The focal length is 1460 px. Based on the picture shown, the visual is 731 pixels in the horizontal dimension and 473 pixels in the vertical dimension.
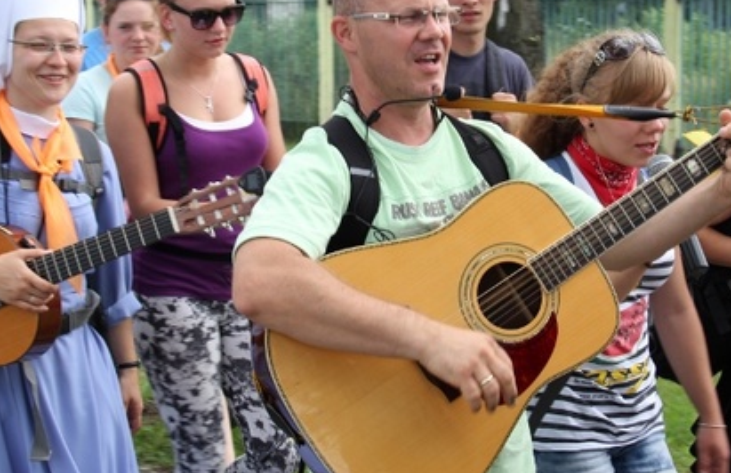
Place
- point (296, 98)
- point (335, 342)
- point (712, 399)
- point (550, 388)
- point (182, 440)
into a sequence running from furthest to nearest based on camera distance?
point (296, 98)
point (182, 440)
point (712, 399)
point (550, 388)
point (335, 342)

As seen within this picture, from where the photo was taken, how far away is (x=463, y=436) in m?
2.95

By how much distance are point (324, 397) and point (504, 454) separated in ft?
1.61

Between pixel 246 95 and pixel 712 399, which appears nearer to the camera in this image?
pixel 712 399

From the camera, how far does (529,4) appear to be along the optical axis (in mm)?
9077

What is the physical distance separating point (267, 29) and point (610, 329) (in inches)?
711

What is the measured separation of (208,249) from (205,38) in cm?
72

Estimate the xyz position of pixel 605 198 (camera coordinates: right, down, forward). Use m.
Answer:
(0.64, -0.10, 3.87)

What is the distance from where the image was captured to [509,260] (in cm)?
306

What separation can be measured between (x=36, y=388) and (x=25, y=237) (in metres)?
0.41

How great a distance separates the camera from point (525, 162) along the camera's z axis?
10.7 feet

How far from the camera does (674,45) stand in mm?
14586

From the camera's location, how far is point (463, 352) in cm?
266

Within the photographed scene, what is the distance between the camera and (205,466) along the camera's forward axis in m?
4.77

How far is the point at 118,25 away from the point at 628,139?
10.9ft

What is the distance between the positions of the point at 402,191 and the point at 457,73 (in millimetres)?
2248

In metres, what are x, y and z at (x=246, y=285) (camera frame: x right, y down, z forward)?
(-0.23, 0.09, 2.79)

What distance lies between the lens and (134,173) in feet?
16.4

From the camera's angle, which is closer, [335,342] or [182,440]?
[335,342]

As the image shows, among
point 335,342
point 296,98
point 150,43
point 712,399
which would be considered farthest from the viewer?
point 296,98

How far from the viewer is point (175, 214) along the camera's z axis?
13.9ft

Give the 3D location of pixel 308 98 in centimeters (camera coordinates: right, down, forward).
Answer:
(-78, -190, 2007)
